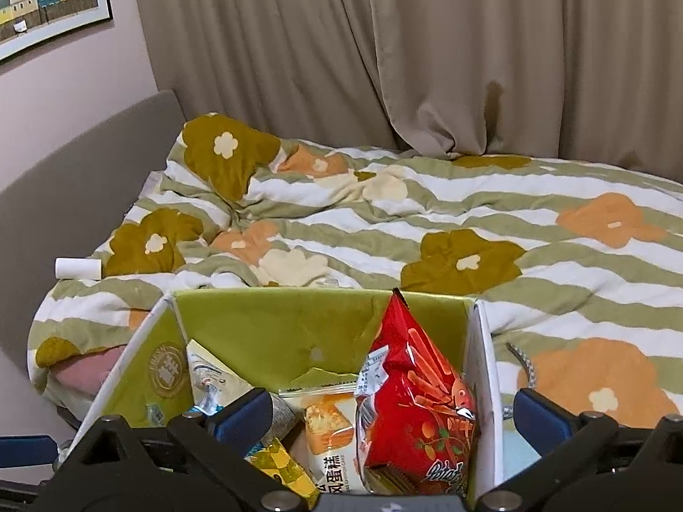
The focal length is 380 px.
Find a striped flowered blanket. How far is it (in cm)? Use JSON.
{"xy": [641, 309], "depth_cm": 59.1}
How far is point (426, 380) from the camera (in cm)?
18.7
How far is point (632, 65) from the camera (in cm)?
80.5
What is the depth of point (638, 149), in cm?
98.1
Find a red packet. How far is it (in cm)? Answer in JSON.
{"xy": [416, 410], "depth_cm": 17.3}
